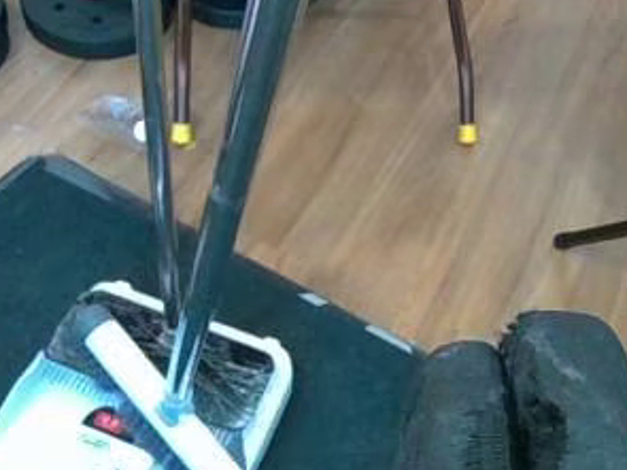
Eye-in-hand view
How big is the depth gap between the spot at (52,124) and the spot at (126,411)? Roughly is fine. approx. 26 centimeters
How big is the depth gap between the spot at (468,243) and the spot at (449,354)? Roughly is fine. approx. 98 centimeters
is the spot at (519,141) further away than 60 centimeters from cam yes
